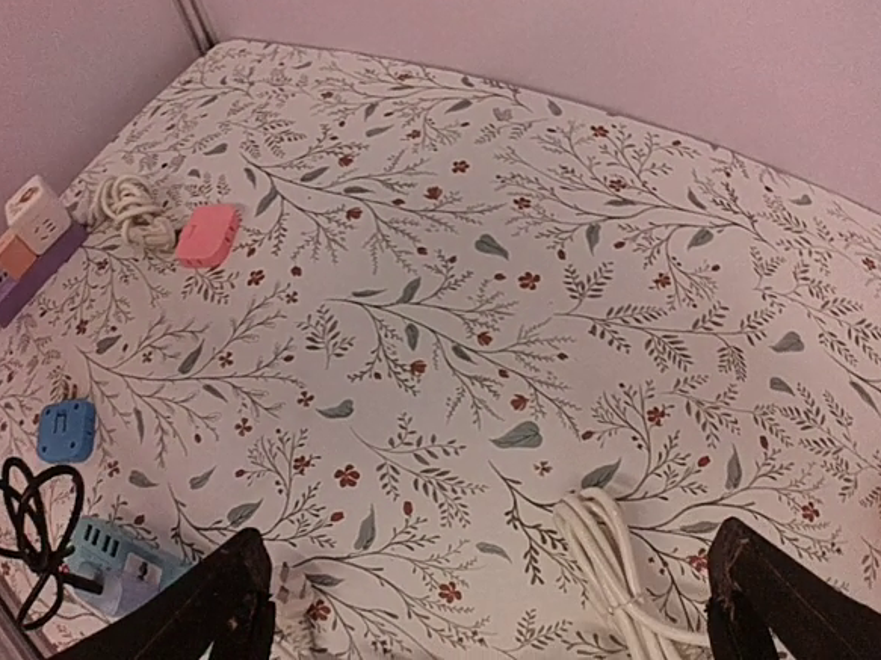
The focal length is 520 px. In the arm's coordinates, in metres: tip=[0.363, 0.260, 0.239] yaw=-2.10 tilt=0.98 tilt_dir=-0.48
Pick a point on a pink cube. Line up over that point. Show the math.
Pink cube: at (206, 237)
Where the gripper would land: (513, 571)
Error right in the image ≈ -0.271 m
Error up in the image ≈ 0.270 m
Image right, in the arm's axes = (cos(yaw), sin(yaw)) = (cos(-2.10), sin(-2.10)) = (-0.505, -0.863)
Image up, in the arm's axes = (-sin(yaw), cos(yaw)) = (0.863, -0.505)
Move = error right × image right + error up × image up = -0.271 × (-0.505, -0.863) + 0.270 × (0.863, -0.505) = (0.370, 0.098) m
Target = tip + move = (0.363, 0.260) + (0.370, 0.098) = (0.733, 0.358) m
Length of the move = √(0.370² + 0.098²) = 0.383 m
Lined up before the move (within 0.02 m)? 0.383 ≥ 0.02, so no
